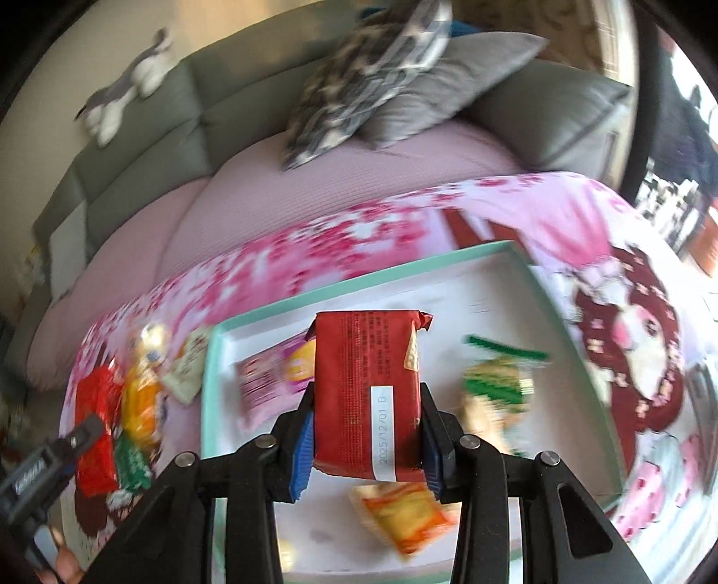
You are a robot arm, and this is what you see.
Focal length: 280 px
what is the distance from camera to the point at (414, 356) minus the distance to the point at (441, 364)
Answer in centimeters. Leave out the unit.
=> -10.0
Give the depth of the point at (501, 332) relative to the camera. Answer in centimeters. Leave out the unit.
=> 20.3
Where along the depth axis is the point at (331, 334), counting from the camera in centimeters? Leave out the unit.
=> 10.8
